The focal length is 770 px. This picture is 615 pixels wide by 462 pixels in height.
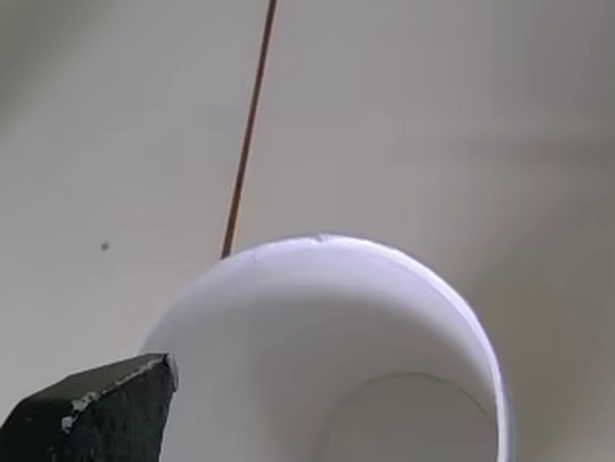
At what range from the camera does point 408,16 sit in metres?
0.244

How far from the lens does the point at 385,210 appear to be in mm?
224

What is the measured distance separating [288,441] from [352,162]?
0.291ft

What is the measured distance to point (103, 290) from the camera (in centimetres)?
25.0

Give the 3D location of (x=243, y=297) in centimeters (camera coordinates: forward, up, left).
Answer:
(14.9, -1.3, 1.2)

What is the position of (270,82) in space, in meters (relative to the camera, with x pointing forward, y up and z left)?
(0.253, 0.047, 0.011)

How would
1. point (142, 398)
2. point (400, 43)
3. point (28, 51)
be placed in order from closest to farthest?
1. point (142, 398)
2. point (400, 43)
3. point (28, 51)

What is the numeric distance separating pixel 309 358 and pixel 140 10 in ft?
0.533

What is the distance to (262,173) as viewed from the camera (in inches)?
9.58

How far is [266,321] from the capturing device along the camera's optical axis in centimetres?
15.6

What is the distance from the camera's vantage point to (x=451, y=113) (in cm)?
22.8

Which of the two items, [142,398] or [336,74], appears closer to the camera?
[142,398]

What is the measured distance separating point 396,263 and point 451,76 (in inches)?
4.83

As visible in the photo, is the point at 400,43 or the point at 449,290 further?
the point at 400,43

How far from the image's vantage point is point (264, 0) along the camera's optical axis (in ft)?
0.870

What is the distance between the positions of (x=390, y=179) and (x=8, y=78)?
0.508 feet

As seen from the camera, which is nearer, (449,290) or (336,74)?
(449,290)

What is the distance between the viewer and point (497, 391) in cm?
12.3

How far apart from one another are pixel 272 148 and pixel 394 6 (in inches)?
2.30

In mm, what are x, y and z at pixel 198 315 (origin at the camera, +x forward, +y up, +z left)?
(147, -16, 20)

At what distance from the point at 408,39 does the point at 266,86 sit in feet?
0.155

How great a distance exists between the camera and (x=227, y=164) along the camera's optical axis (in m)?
0.249

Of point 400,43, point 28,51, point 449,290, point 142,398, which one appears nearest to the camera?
point 142,398
